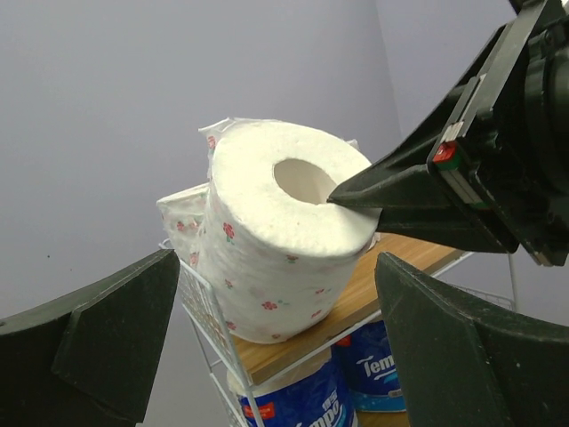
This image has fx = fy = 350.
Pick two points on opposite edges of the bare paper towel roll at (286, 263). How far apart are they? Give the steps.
Real size ≈ 14.5 cm
Endpoints: (284, 340), (291, 124)
Size in pixels = √((291 − 284)² + (340 − 124)²) = 216 px
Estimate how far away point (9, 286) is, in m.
0.424
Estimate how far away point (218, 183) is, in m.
0.179
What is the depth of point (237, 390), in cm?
30.0
